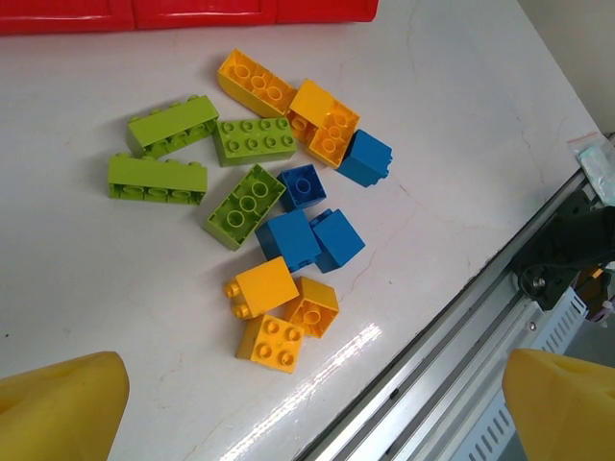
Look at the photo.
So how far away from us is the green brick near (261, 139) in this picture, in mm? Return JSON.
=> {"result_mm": 309}
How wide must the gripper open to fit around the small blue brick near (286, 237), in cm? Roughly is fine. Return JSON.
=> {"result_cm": 4}
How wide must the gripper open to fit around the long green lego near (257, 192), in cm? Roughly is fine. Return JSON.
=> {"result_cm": 3}
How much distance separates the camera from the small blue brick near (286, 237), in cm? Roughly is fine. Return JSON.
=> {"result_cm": 28}
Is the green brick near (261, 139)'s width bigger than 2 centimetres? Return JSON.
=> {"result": true}
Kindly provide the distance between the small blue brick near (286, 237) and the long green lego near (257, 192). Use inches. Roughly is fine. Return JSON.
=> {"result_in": 2}
